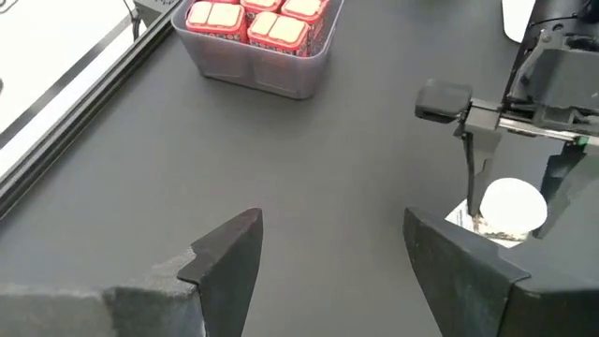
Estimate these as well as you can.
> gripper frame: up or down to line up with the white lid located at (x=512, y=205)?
down
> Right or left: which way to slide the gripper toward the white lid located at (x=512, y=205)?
right
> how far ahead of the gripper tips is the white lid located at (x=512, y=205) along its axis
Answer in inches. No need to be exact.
5
